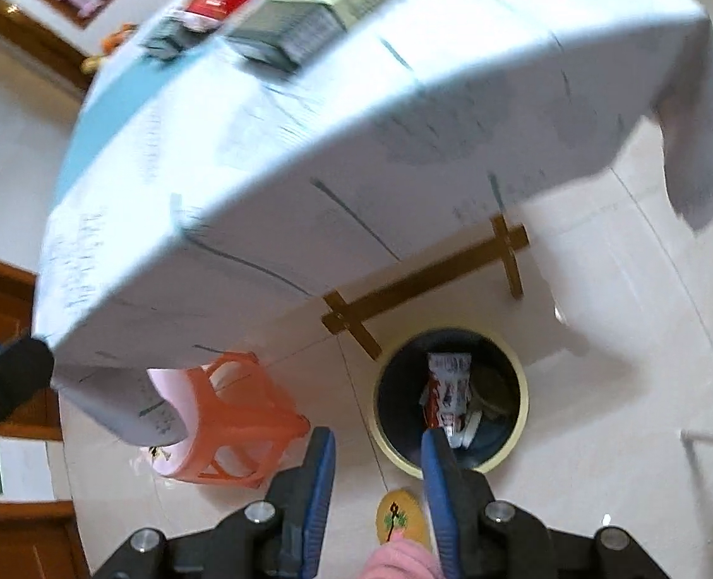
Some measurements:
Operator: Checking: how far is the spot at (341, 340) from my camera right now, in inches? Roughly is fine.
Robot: about 35in
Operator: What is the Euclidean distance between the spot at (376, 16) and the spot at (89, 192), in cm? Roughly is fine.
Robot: about 32cm
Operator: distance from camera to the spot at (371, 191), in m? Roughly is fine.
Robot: about 0.24m
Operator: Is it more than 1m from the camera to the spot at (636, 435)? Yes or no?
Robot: no
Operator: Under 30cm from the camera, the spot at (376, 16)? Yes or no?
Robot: yes
